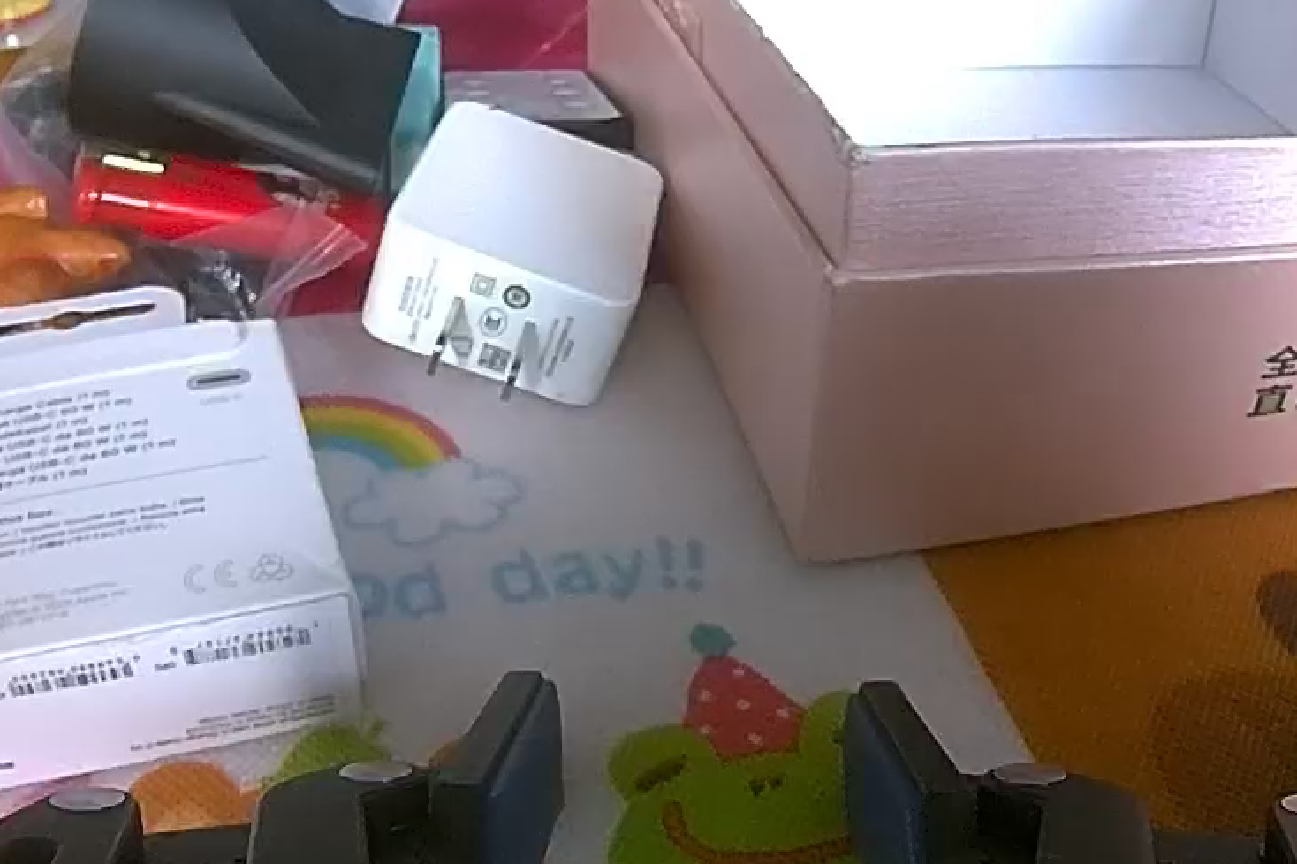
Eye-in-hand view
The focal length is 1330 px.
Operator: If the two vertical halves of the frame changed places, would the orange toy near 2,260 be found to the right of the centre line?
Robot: Yes.
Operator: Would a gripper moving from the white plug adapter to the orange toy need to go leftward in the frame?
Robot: Yes.
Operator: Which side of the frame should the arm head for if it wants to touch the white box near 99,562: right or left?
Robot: Left.
